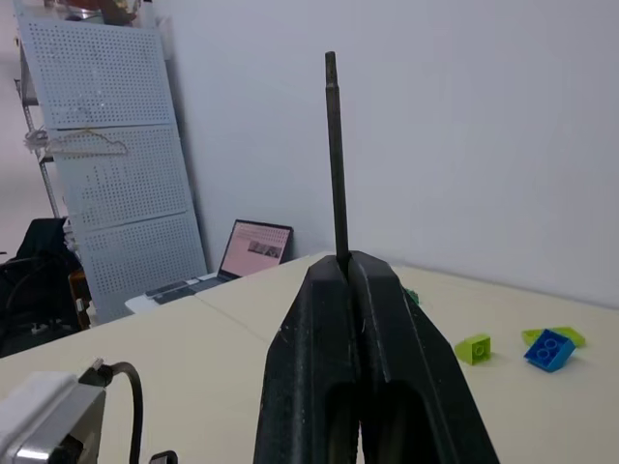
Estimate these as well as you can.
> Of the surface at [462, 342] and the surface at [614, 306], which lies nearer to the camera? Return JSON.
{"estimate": "surface at [462, 342]"}
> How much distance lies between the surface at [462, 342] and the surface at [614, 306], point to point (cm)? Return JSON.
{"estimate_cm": 27.8}
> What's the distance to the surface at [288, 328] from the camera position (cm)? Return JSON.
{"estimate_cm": 7.0}
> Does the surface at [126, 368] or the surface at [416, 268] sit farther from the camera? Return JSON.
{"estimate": "surface at [416, 268]"}
